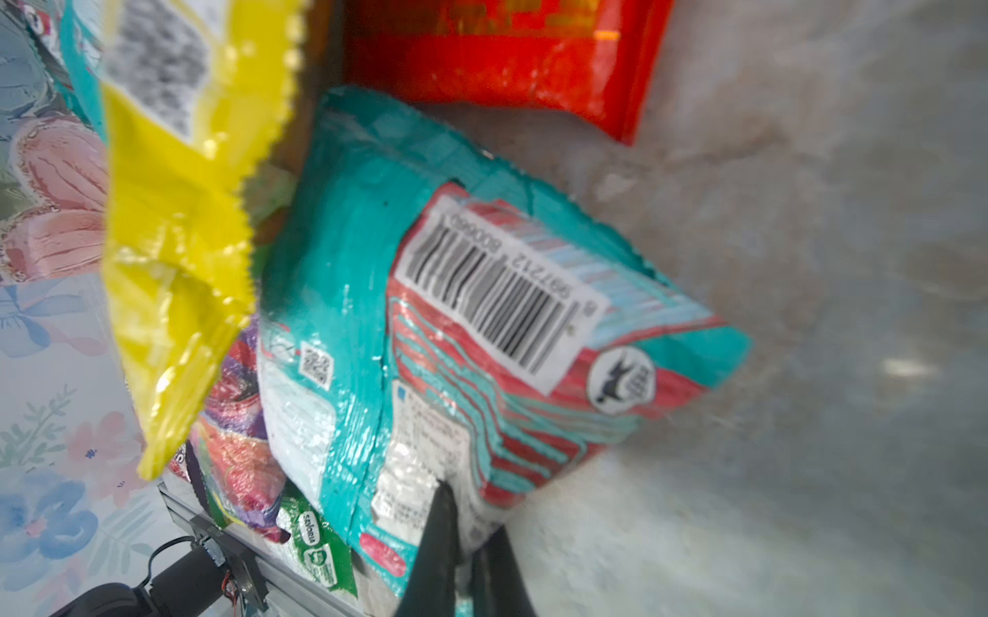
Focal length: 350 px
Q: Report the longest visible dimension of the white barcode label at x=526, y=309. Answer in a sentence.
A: A ruler laid along the white barcode label at x=526, y=309 would read about 1.4 inches.
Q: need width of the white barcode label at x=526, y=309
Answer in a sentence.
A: The span of the white barcode label at x=526, y=309 from edge to edge is 0.7 inches.
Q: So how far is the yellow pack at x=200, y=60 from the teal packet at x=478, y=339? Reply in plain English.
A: Straight-line distance, the yellow pack at x=200, y=60 to the teal packet at x=478, y=339: 2.3 inches.
